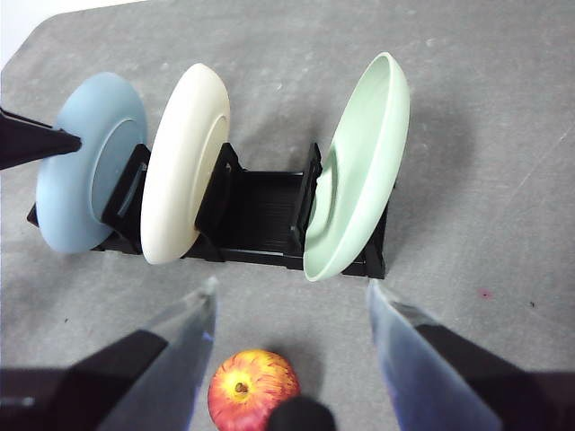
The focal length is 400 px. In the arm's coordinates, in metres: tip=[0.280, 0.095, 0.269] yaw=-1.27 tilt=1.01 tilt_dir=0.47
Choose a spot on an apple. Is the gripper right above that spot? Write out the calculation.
Apple: pixel (254, 381)
Going straight down, the gripper lands at: (369, 420)
Offset right in the image ≈ -0.080 m
Offset up in the image ≈ 0.020 m
Image right, in the arm's axes = (cos(yaw), sin(yaw)) = (cos(-1.27), sin(-1.27)) = (0.296, -0.955)
Image up, in the arm's axes = (-sin(yaw), cos(yaw)) = (0.955, 0.296)
Move = offset right × image right + offset up × image up = -0.080 × (0.296, -0.955) + 0.020 × (0.955, 0.296) = (-0.005, 0.082) m
New position = tip + move = (0.280, 0.095) + (-0.005, 0.082) = (0.275, 0.177) m
Distance to move = √((-0.005)² + 0.082²) = 0.082 m
Lined up (within 0.02 m)? 0.082 ≥ 0.02, so no
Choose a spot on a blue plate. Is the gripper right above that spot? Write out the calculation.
Blue plate: pixel (102, 112)
Going straight down, the gripper lands at: (369, 420)
Offset right in the image ≈ -0.209 m
Offset up in the image ≈ 0.243 m
Image right, in the arm's axes = (cos(yaw), sin(yaw)) = (cos(-1.27), sin(-1.27)) = (0.296, -0.955)
Image up, in the arm's axes = (-sin(yaw), cos(yaw)) = (0.955, 0.296)
Move = offset right × image right + offset up × image up = -0.209 × (0.296, -0.955) + 0.243 × (0.955, 0.296) = (0.170, 0.272) m
New position = tip + move = (0.280, 0.095) + (0.170, 0.272) = (0.450, 0.367) m
Distance to move = √(0.170² + 0.272²) = 0.321 m
Lined up (within 0.02 m)? 0.321 ≥ 0.02, so no
